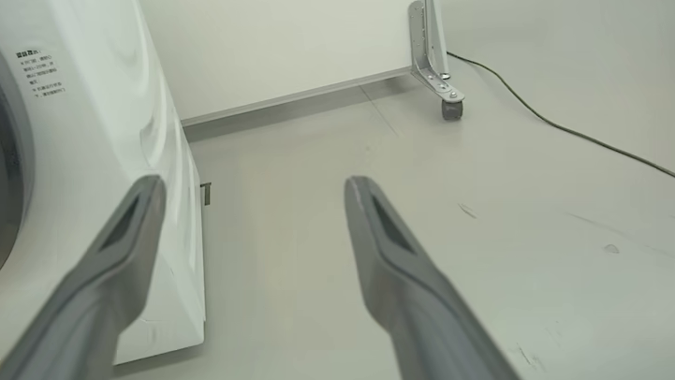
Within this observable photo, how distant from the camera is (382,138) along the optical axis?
927 mm

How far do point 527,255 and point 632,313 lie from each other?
0.12m

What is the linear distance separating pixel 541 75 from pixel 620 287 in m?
0.51

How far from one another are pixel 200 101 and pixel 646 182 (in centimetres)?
78.5

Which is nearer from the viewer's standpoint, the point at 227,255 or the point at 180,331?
the point at 180,331

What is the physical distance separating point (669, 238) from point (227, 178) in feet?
2.32

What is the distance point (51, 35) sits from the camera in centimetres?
34.2

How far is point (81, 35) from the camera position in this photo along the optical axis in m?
0.37

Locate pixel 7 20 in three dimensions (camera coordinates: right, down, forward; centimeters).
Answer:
(-26.6, -14.0, 32.6)

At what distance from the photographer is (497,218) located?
0.68 meters

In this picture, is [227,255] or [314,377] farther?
[227,255]

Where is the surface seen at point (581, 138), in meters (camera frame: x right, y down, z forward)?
(0.353, -0.078, 0.765)

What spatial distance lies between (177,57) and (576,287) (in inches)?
31.29

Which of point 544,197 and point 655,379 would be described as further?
point 544,197

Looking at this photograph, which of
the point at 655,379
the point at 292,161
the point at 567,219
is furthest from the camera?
the point at 292,161

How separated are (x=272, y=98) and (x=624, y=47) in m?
0.67

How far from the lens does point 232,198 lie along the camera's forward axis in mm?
895

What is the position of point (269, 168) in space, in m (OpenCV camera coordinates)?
(-0.144, -0.047, 0.958)

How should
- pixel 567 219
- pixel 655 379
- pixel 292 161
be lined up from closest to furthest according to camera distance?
pixel 655 379 < pixel 567 219 < pixel 292 161

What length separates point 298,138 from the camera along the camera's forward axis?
1.02m

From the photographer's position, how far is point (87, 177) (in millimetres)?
408

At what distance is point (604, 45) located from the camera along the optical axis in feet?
3.20

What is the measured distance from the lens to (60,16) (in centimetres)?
34.5
